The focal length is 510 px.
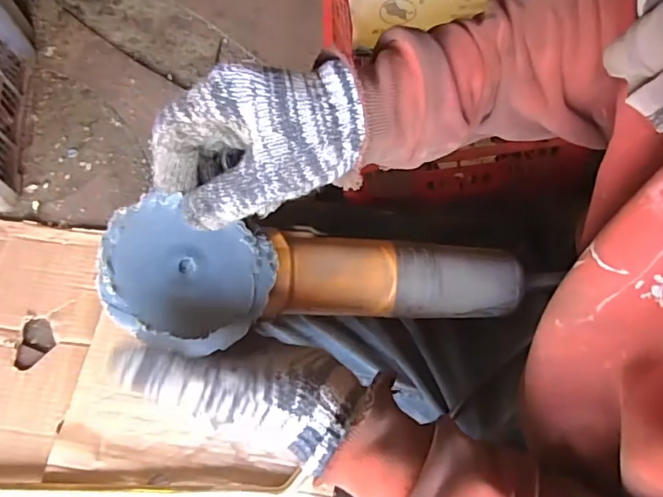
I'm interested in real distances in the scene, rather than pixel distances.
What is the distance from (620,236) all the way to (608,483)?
0.142m

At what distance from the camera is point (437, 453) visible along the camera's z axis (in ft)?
0.933

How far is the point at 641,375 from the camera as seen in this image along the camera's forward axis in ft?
0.932

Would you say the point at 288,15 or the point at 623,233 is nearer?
the point at 623,233

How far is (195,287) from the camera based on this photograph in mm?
321

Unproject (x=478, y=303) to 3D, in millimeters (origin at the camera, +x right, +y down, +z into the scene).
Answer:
(110, 41, 385)

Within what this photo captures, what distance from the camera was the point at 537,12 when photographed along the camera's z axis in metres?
0.321

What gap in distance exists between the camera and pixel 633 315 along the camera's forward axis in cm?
29.9

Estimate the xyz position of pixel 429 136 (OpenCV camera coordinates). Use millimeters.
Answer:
(60, -68, 312)

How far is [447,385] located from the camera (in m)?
0.408

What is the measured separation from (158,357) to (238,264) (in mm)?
81

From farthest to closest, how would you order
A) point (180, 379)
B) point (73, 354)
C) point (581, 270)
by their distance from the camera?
point (73, 354) → point (581, 270) → point (180, 379)

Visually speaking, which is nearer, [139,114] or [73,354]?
[73,354]

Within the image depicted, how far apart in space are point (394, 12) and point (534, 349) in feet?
2.259

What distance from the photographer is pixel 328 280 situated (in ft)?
1.212

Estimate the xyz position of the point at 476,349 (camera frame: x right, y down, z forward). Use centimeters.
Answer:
(11.3, 7.8, 39.9)

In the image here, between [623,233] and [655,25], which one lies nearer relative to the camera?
[655,25]

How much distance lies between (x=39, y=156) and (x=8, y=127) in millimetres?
63

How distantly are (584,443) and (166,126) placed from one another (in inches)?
12.21

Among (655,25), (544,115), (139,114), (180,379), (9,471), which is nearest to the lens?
(655,25)

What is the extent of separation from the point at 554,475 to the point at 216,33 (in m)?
0.827

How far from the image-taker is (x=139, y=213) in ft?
1.032

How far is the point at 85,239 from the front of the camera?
72.1 cm
